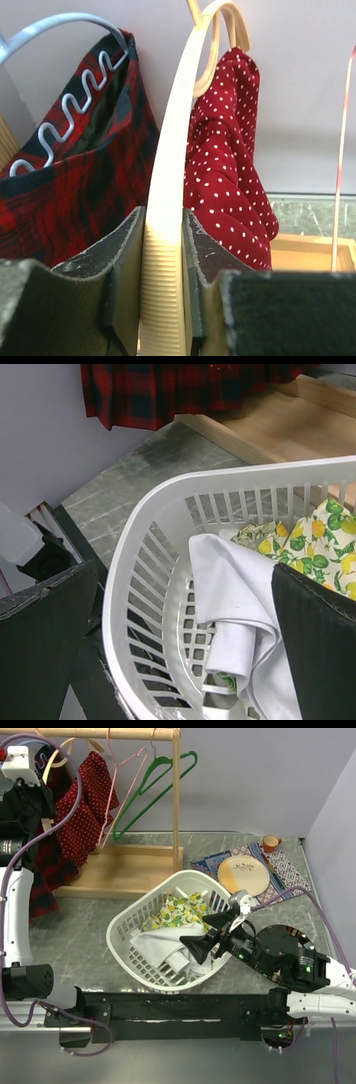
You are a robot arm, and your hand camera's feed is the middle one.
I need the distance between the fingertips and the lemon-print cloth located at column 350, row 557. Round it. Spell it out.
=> Twenty-seven centimetres
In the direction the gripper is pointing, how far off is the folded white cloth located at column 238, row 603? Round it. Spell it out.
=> Nine centimetres
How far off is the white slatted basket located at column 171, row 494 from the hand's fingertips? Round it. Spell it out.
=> Thirty centimetres
